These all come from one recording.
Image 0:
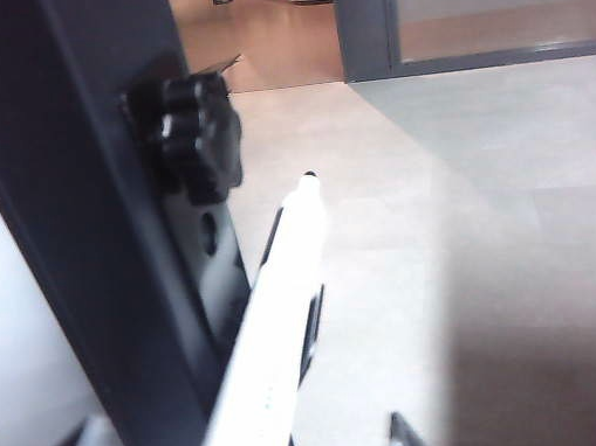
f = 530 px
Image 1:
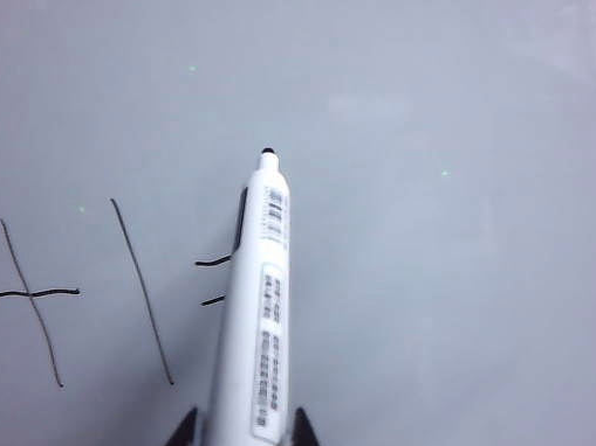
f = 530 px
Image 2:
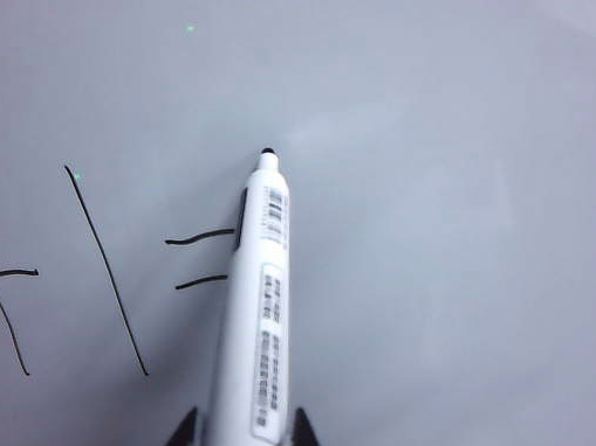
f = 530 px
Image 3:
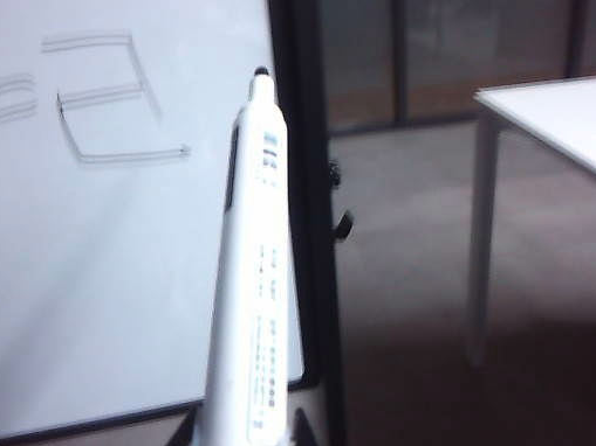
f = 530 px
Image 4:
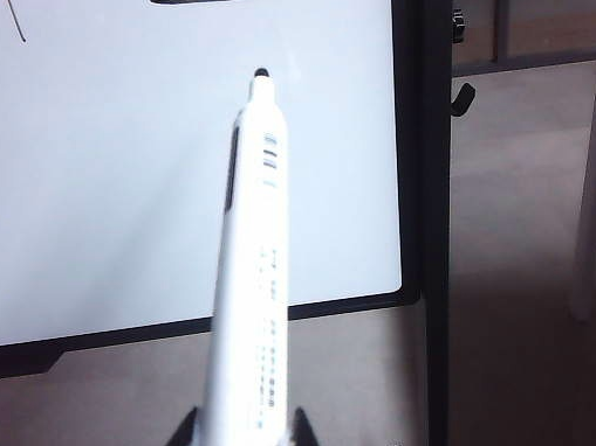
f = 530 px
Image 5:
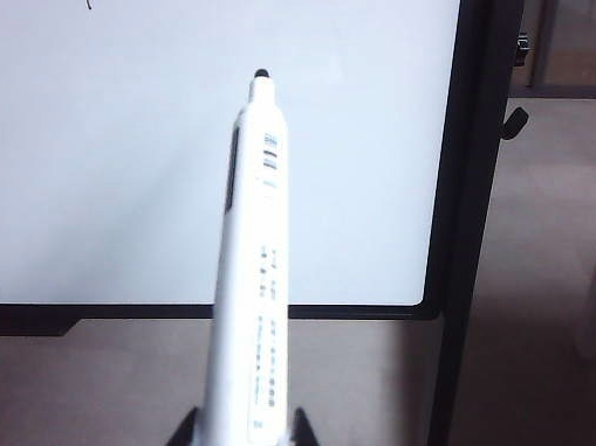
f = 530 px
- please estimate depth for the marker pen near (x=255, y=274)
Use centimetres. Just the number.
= 11
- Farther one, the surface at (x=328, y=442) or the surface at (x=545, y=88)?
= surface at (x=545, y=88)
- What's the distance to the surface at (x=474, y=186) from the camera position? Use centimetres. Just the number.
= 40
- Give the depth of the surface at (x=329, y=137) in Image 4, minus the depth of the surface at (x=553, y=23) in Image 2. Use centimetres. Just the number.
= 26
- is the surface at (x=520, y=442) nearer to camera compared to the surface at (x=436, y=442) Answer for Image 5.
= No.
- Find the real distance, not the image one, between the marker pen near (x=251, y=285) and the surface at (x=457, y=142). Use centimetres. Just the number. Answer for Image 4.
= 248
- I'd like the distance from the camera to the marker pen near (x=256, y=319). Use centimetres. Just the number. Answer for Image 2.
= 11
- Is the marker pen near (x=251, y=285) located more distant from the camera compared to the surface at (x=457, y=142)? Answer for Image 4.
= No.
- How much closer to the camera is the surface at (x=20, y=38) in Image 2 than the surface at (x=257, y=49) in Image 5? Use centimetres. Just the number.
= 17
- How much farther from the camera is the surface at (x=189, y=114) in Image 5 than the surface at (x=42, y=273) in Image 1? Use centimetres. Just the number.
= 11
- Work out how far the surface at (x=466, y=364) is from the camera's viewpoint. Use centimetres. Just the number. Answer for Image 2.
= 21
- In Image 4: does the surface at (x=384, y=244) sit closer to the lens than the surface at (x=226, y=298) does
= No.
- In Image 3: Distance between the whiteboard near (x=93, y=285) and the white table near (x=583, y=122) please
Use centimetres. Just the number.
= 92
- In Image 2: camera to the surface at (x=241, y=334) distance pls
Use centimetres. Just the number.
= 11
